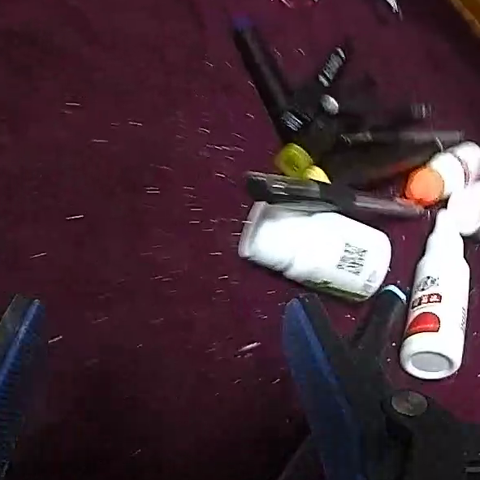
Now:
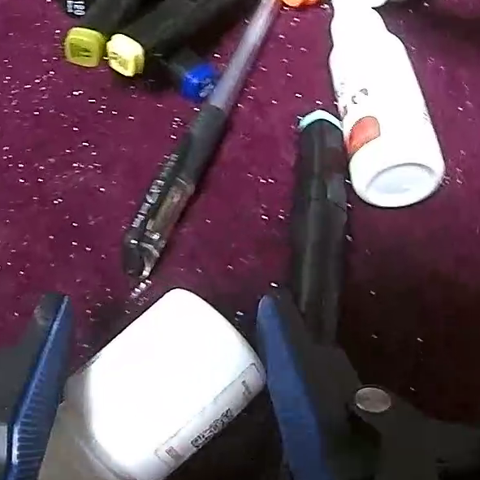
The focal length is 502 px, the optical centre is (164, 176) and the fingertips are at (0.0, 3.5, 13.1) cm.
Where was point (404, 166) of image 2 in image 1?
[438, 355]
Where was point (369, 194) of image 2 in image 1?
[406, 362]
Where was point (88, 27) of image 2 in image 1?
[302, 147]
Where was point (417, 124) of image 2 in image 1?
[457, 332]
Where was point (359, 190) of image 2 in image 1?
[402, 356]
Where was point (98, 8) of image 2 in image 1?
[311, 135]
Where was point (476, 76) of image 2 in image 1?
out of view
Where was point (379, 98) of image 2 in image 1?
[445, 307]
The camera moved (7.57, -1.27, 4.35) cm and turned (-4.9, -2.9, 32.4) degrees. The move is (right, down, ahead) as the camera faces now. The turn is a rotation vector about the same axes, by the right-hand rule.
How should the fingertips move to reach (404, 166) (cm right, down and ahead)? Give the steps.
Same point in image 1: (438, 355)
Lens distortion: too large to triangulate
Depth by eye ≈ 13.4 cm
Right of the camera ≈ 7.0 cm
Down from the camera ≈ -0.3 cm
Offset = (right, down, depth) − fingertips = (7.0, -0.3, 13.4) − (0.0, 3.5, 13.1) = (7.0, -3.8, 0.3) cm
Would closing now pinch that exact spot? no
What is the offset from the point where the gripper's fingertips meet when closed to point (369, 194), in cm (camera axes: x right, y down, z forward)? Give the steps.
Same point in image 1: (406, 362)
Lens distortion: too large to triangulate
Depth by eye ≈ 14.5 cm
Right of the camera ≈ 6.3 cm
Down from the camera ≈ 0.6 cm
Offset = (right, down, depth) − fingertips = (6.3, 0.6, 14.5) − (0.0, 3.5, 13.1) = (6.3, -2.9, 1.4) cm
Would closing now pinch that exact spot? no
